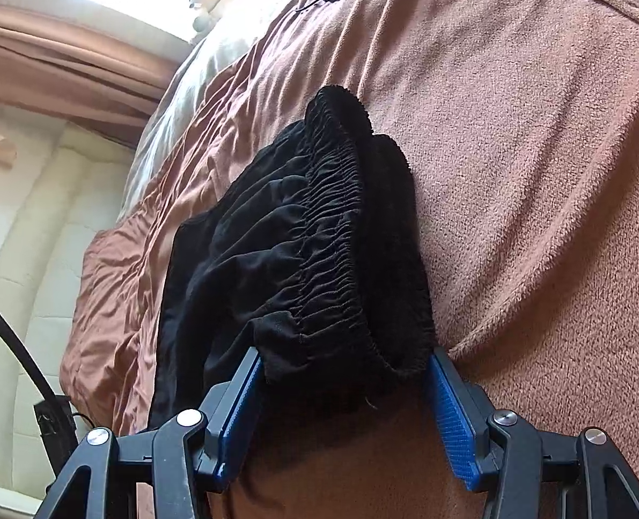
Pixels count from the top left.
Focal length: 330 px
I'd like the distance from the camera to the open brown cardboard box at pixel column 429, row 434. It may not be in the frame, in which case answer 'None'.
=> None
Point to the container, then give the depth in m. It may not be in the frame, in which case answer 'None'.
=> None
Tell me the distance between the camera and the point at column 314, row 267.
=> 0.114 m
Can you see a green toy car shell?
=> nope
